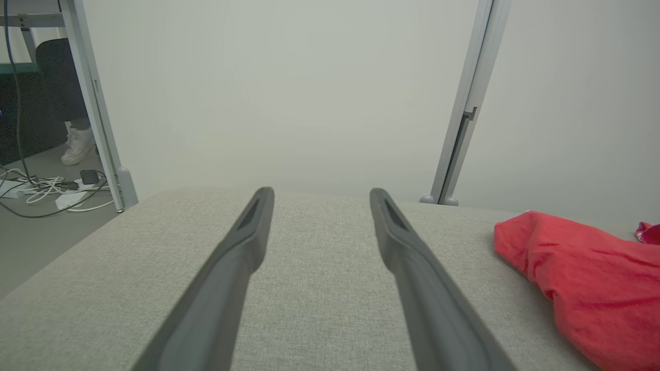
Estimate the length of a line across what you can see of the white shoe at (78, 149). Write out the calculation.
True size ≈ 19.5 cm
Edge pixels: (78, 129), (78, 162)
Apparent size = 162 − 129 = 33 px
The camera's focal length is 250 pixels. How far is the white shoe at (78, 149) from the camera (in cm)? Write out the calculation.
Distance from the camera = focal length × true size / apparent size = 250 × 19.5 / 33 = 147.7 cm
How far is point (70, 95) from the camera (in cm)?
129.2
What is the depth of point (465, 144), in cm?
69.1
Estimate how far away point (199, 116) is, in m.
0.72
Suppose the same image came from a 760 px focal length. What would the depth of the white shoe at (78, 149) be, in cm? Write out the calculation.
Distance from the camera = focal length × true size / apparent size = 760 × 19.5 / 33 = 449.1 cm
